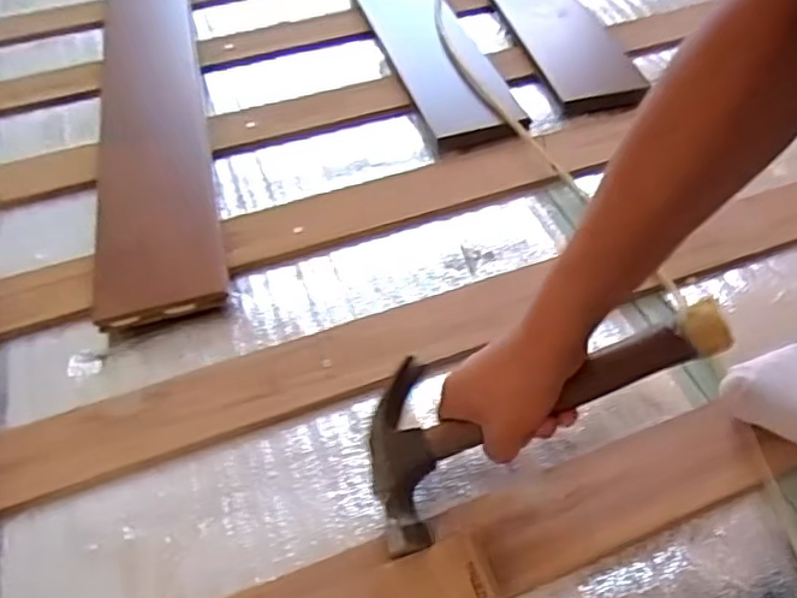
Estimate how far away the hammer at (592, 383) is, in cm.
50.1
